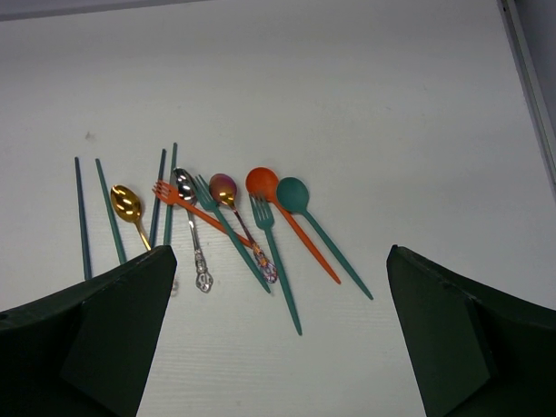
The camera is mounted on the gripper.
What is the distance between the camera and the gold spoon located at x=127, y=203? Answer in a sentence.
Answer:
The distance from the camera to the gold spoon located at x=127, y=203 is 461 mm.
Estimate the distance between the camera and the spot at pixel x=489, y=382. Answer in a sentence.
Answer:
The spot at pixel x=489, y=382 sits 75 mm from the camera.
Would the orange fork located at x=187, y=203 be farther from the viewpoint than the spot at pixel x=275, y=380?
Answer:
yes
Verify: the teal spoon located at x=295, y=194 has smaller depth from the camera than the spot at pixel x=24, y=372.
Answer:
no
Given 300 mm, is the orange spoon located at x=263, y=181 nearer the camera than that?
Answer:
no
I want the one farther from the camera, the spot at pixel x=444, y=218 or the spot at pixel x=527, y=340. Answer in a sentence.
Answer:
Between the spot at pixel x=444, y=218 and the spot at pixel x=527, y=340, the more distant from the lens is the spot at pixel x=444, y=218.
